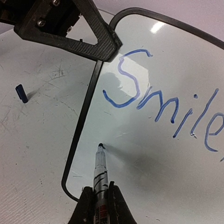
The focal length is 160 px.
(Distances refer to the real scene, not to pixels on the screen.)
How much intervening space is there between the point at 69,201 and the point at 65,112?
0.484ft

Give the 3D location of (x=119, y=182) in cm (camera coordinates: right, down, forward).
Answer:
(0.8, 6.8, 14.5)

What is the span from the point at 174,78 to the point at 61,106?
0.711 feet

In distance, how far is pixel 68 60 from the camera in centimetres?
35.5

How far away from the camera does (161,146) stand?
0.125m

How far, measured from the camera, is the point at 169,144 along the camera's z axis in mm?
122

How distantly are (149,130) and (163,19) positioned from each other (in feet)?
0.284

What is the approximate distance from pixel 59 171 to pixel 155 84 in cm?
17.9

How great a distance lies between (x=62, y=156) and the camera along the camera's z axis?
22.6cm

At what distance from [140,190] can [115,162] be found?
0.038 metres

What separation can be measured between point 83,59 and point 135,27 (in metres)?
0.273

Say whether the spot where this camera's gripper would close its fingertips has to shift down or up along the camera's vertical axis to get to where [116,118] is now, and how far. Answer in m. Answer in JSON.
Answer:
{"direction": "up", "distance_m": 0.046}

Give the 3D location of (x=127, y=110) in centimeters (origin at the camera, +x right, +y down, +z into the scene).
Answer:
(1.2, -0.1, 12.7)

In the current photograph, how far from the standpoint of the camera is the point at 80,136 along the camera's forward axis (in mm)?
146

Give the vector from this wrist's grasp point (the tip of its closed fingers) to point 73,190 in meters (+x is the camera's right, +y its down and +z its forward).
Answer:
(-0.039, 0.039, 0.074)

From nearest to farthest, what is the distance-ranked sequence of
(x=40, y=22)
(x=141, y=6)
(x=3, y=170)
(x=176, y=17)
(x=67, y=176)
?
(x=40, y=22) < (x=67, y=176) < (x=3, y=170) < (x=176, y=17) < (x=141, y=6)

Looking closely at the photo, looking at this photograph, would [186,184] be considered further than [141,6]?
No

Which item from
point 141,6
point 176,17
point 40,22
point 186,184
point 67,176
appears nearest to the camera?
point 40,22

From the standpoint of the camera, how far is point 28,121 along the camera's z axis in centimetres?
25.1

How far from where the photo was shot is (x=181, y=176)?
0.410 ft

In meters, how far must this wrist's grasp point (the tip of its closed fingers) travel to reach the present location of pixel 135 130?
0.056

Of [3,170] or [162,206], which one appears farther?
[3,170]

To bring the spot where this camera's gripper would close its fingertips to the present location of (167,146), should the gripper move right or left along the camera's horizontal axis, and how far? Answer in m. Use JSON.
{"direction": "right", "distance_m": 0.050}

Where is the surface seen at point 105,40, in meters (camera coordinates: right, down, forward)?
(-0.004, -0.054, 0.112)

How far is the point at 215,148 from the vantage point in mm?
111

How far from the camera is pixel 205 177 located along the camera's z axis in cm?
11.9

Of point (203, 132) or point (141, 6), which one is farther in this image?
point (141, 6)
